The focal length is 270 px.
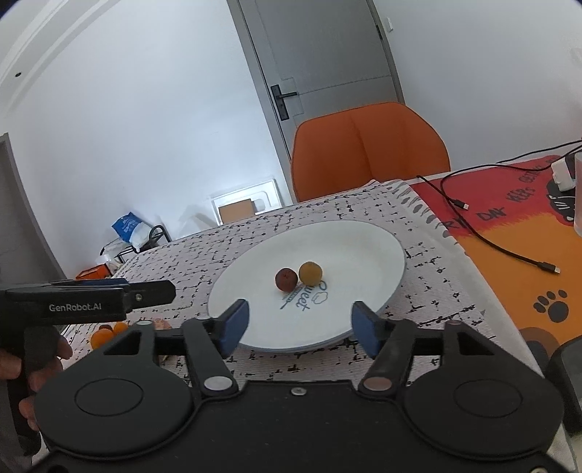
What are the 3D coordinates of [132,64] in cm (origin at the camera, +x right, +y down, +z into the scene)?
(-117.2, -124.7, 134.8)

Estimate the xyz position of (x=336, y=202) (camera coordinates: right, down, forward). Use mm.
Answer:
(70, -71, 504)

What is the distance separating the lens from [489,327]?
171 mm

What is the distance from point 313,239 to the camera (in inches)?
13.53

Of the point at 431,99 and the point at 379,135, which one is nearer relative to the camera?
the point at 379,135

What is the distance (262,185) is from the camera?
5.730 ft

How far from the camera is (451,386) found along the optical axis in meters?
0.050

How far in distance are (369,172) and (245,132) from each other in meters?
1.104

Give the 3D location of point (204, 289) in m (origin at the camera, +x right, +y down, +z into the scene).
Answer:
(-0.132, 0.068, 0.361)

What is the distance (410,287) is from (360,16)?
1.774 meters

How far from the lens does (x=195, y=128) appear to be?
5.240 feet

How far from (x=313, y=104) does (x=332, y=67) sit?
0.276m

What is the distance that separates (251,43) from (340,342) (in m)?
1.744

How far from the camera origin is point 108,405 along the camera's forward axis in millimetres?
39

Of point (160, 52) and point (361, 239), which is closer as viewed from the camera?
point (361, 239)

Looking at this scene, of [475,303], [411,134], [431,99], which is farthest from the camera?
[431,99]

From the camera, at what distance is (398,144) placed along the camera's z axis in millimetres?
746

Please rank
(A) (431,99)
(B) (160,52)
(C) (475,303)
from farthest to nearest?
(B) (160,52), (A) (431,99), (C) (475,303)

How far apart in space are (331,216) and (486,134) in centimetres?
82.8

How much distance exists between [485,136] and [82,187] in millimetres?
2727

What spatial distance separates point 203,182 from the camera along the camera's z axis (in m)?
1.766

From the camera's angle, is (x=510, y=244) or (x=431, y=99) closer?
(x=510, y=244)

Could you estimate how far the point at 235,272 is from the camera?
318mm
